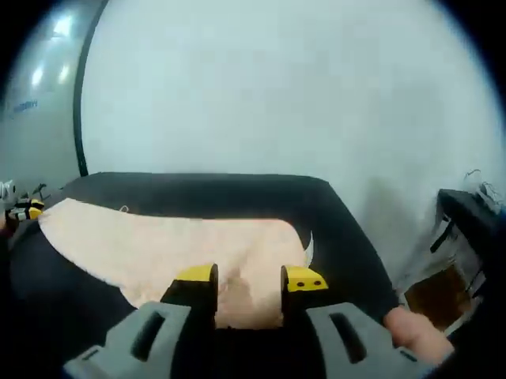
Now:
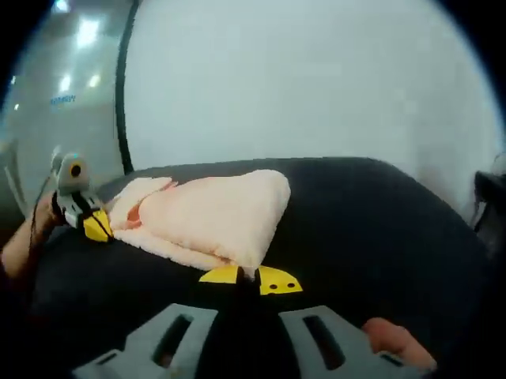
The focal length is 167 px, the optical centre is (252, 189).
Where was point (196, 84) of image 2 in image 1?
[141, 91]
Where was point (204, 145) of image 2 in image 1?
[145, 155]
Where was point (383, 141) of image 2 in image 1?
[326, 159]
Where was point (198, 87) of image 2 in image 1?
[142, 94]
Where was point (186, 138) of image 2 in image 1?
[130, 146]
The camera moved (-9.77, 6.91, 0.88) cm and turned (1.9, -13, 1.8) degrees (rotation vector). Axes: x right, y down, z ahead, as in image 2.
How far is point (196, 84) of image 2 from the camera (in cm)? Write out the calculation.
Match in image 1: (141, 91)
Lens distortion: too large to triangulate
Depth by eye ≈ 53.6 cm
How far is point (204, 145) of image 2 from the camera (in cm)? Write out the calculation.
Match in image 1: (145, 155)
Lens distortion: too large to triangulate
Depth by eye ≈ 62.8 cm
